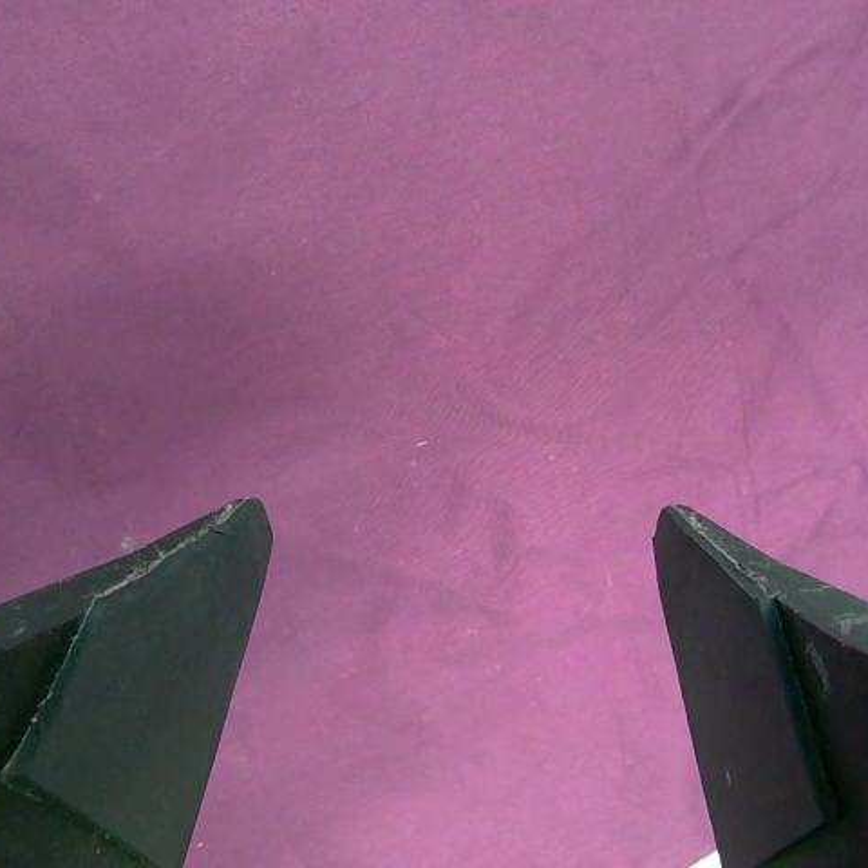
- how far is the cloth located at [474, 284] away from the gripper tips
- 124 mm
